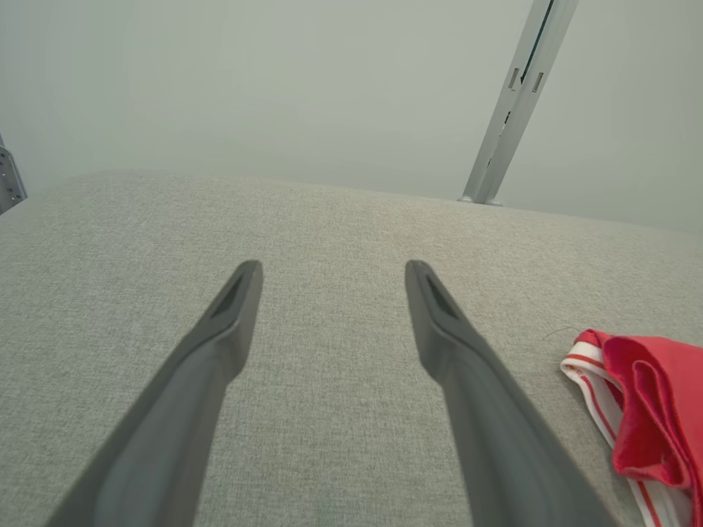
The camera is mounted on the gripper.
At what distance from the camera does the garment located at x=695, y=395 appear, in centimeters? 20.4 cm from the camera.
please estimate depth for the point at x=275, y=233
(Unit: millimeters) Close to 323 mm.
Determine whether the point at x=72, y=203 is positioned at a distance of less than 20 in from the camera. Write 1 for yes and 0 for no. 1
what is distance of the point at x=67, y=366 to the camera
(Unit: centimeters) Looks like 19.0 cm.
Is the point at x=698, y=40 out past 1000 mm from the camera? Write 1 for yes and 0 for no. 0
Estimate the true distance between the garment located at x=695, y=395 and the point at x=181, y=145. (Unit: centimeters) The distance is about 78.7 cm.
